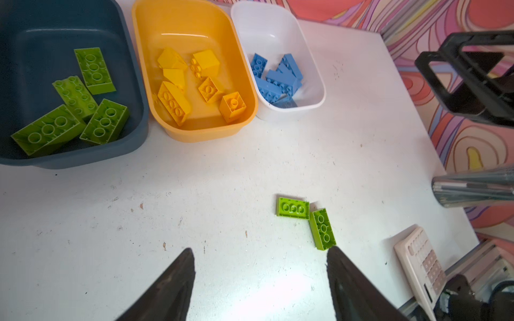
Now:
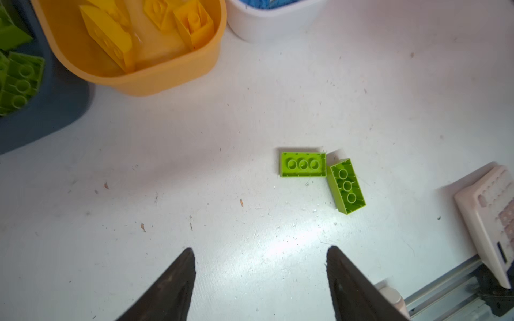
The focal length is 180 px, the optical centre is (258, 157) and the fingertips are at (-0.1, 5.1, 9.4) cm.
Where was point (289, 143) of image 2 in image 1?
[284, 192]
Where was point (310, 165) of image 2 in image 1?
[298, 210]
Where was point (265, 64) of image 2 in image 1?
[271, 135]
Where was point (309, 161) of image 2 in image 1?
[298, 206]
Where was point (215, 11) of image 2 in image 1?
[249, 102]
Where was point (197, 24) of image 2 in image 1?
[235, 106]
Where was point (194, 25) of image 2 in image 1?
[233, 106]
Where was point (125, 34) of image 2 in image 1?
[186, 102]
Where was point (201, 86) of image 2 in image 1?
[227, 143]
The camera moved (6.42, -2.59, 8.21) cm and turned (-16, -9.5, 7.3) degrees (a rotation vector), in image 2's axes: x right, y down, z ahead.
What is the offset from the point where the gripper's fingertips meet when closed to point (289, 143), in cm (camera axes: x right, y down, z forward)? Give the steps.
Same point in image 1: (284, 192)
Lens distortion: small
With the camera's turn undone = (284, 192) rotated by (16, 9.5, -7.3) degrees = (316, 136)
Parallax in x = 316 - 289 = 27 px
Pixels from centre = 316 - 258 = 58 px
Depth = (focal length * move right - pixels from centre * move ahead) / parallax = (180 * 6.42 - 58 * 8.21) / 27 = (1155.6 - 476.18) / 27 = 679.42 / 27 = 25.2 cm
Right of the camera ≈ 4.4 cm
Down from the camera ≈ -1.8 cm
From the fingertips = (right, down, depth) - fingertips = (4.4, -1.8, 25.2) - (-0.1, 5.1, 9.4) = (4.5, -6.9, 15.8) cm
Between the fingers? no
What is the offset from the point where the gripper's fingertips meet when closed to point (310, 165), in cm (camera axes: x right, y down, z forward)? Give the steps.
Same point in image 1: (298, 210)
Lens distortion: small
With the camera's turn undone = (298, 210) rotated by (16, 9.5, -7.3) degrees = (332, 152)
Parallax in x = 332 - 310 = 22 px
Pixels from centre = 332 - 258 = 74 px
Depth = (focal length * move right - pixels from centre * move ahead) / parallax = (180 * 6.42 - 74 * 8.21) / 22 = (1155.6 - 607.54) / 22 = 548.06 / 22 = 24.9 cm
Right of the camera = (x - centre x) * depth / focal length = (310 - 258) * 24.9 / 180 = 7.2 cm
Down from the camera = (y - centre y) * depth / focal length = (165 - 157) * 24.9 / 180 = 1.1 cm
From the fingertips = (right, down, depth) - fingertips = (7.2, 1.1, 24.9) - (-0.1, 5.1, 9.4) = (7.3, -4.0, 15.5) cm
Between the fingers? no
